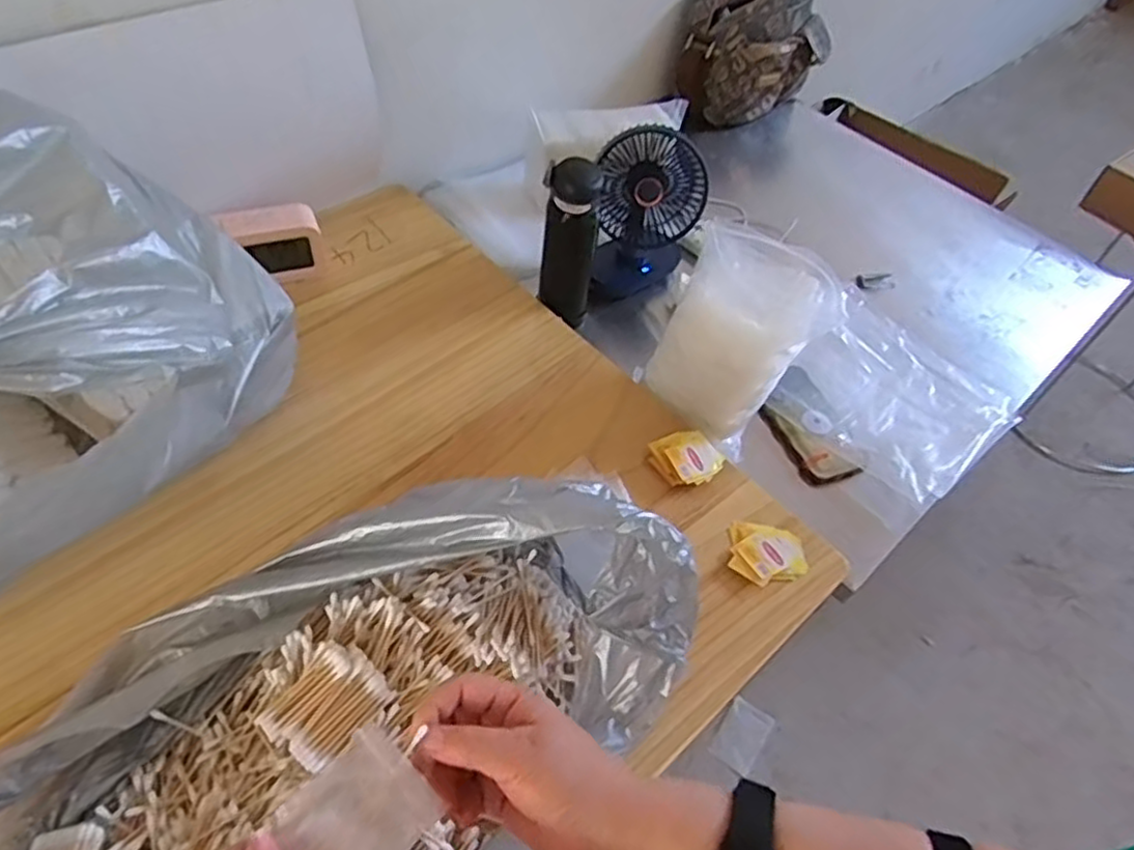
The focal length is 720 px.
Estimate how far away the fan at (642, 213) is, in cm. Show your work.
Edges: (646, 125), (635, 295)
Physical span ≈ 23.2 cm
Apparent span = √((646 - 635)² + (295 - 125)²) = 170 px
Distance from the camera = focal length × physical span / apparent span = 720 × 23.2 / 170 = 98.3 cm
